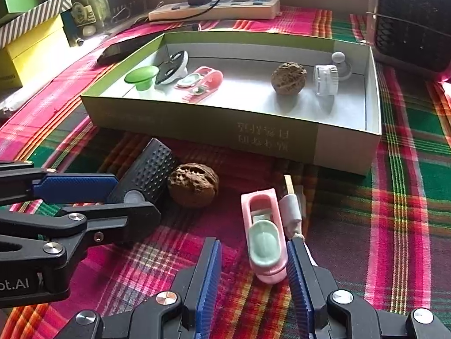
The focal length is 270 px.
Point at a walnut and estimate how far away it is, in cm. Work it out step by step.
Location: (192, 185)
Endpoints: (168, 185), (218, 185)
Size in the image = 218 − 168 = 50 px
Actual size ≈ 2.8 cm
Distance from the camera = focal length × actual size / size in the image = 270 × 2.8 / 50 = 15.1 cm
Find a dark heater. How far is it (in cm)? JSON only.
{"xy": [418, 17], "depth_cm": 21.1}
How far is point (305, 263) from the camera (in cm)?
9.7
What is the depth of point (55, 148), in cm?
21.4
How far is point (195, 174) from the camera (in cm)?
14.8
